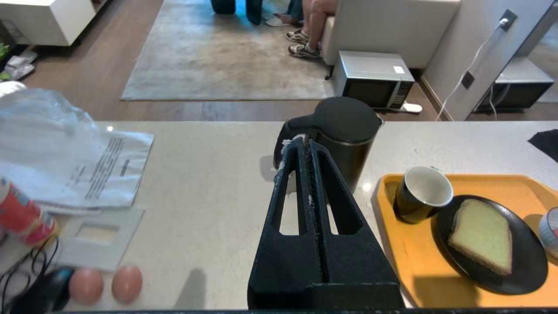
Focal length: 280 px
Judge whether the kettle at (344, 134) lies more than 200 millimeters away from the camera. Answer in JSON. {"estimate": true}
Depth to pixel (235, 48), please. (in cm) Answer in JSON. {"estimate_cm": 256.1}
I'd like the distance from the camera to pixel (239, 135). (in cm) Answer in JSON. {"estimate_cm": 69.8}
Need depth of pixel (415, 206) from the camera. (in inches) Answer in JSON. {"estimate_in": 20.3}
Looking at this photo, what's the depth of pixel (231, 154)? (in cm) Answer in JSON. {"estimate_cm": 66.0}
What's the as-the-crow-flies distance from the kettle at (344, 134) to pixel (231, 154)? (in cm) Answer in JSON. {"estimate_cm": 29.4}
